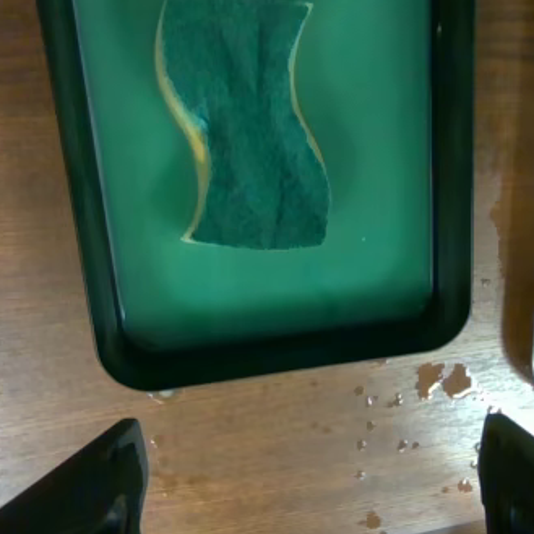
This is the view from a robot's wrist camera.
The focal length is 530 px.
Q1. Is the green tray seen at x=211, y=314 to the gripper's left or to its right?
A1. left

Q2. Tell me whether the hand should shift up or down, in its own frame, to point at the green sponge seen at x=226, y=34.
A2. up

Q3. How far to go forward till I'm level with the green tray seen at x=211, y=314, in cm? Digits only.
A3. 17

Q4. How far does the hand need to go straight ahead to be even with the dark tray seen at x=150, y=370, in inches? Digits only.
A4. 6

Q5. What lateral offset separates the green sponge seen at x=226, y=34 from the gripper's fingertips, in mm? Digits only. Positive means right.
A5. -39

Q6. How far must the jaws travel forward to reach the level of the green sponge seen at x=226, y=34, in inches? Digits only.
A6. 7

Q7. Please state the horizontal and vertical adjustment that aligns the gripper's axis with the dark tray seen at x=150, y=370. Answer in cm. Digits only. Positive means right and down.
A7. [-9, 10]

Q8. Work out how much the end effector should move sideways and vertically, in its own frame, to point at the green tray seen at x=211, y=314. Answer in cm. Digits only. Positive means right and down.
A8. [-6, 8]

